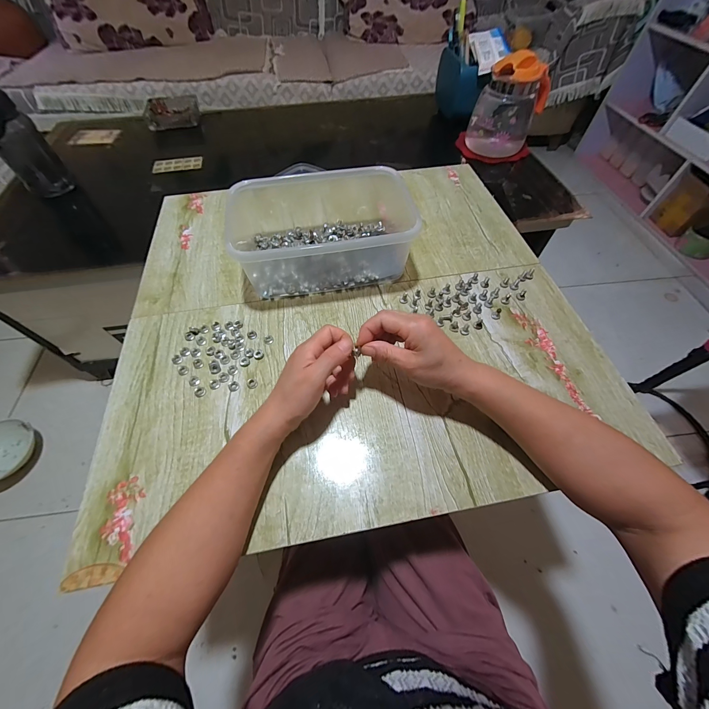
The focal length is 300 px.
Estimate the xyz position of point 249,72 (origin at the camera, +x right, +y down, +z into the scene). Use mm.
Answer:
(-422, -1130, 1210)

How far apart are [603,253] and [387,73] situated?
1156mm

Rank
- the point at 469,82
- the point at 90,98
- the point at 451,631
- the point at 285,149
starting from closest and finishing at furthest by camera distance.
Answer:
the point at 451,631 < the point at 469,82 < the point at 90,98 < the point at 285,149

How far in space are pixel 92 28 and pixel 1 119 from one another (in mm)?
1221

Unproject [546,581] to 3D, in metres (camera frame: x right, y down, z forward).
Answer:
(0.441, 0.522, 0.695)

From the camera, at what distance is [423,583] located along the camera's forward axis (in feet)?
1.19

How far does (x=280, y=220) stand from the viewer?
0.52m

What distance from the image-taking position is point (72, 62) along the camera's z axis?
1.26 meters

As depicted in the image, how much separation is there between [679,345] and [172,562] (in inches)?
64.78

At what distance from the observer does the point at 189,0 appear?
1.34 meters

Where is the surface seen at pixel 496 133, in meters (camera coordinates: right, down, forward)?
(0.348, -0.544, 0.742)

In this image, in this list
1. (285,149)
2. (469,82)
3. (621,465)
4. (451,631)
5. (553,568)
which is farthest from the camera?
(285,149)

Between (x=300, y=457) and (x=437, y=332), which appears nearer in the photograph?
(x=437, y=332)

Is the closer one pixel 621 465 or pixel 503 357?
pixel 621 465

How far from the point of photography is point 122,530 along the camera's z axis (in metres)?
0.28

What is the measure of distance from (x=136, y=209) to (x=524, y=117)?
1122 millimetres

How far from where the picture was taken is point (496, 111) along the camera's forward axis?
719 millimetres

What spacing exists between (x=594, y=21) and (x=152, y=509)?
6.600 ft

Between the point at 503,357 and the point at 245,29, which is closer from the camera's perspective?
the point at 503,357

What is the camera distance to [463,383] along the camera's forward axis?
0.29 metres

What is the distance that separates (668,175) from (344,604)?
72.51 inches

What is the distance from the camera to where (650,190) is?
1.30m

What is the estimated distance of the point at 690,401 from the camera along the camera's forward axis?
1035 millimetres
